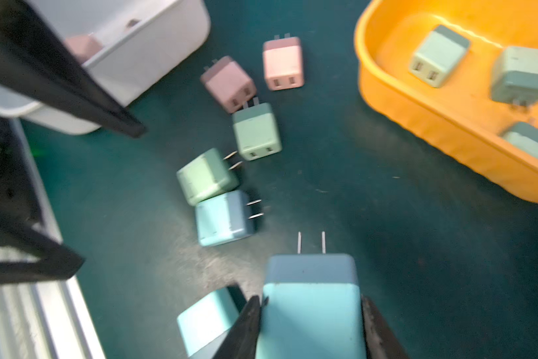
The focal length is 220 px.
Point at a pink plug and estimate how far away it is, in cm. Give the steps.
Position in the image: (227, 81)
Opposite edges: (213, 97), (244, 70)
Span in pixels = sqrt((244 - 213)^2 + (97 - 70)^2) = 41 px
Physical span: about 4.4 cm
Distance = focal length * physical span / span in pixels = 220 * 4.4 / 41 = 23.6 cm
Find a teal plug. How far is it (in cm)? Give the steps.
Position in the image: (255, 126)
Opposite edges: (251, 107), (261, 156)
Span in pixels = sqrt((261 - 251)^2 + (156 - 107)^2) = 50 px
Physical span: about 5.0 cm
Distance = focal length * physical span / span in pixels = 220 * 5.0 / 50 = 22.0 cm
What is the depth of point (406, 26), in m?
0.264
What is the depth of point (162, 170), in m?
0.257
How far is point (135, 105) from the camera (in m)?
0.284
